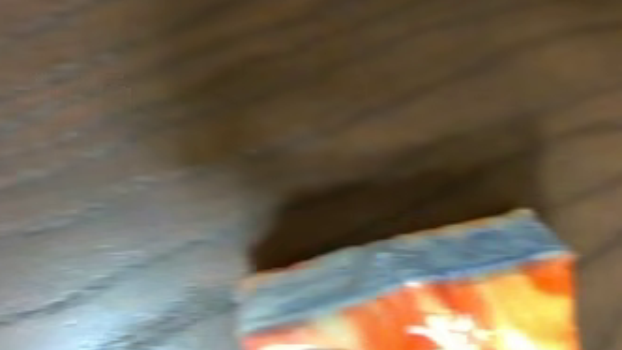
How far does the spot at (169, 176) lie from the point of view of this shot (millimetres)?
roughly 143 mm
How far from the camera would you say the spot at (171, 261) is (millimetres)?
roughly 148 mm
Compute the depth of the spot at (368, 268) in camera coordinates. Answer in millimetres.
roughly 131 mm
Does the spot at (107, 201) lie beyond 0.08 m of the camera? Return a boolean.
true
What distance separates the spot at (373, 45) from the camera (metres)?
roughly 0.138 m
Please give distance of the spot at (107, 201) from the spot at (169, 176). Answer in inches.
roughly 0.6 in
